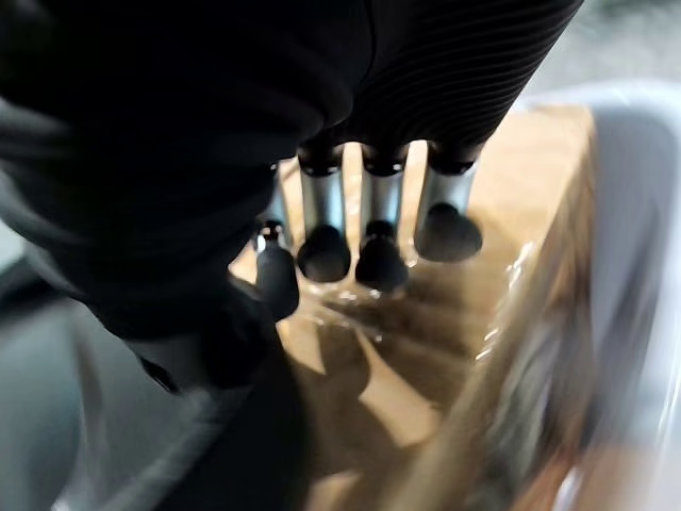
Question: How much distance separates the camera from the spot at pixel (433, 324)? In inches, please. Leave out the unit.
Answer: 5.7

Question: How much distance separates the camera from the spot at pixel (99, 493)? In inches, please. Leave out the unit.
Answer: 5.4

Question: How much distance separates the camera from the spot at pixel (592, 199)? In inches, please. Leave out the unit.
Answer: 7.2

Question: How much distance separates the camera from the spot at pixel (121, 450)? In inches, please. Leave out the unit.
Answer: 5.7

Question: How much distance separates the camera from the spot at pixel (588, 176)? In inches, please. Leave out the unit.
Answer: 6.6

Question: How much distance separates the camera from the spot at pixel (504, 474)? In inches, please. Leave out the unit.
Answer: 5.0

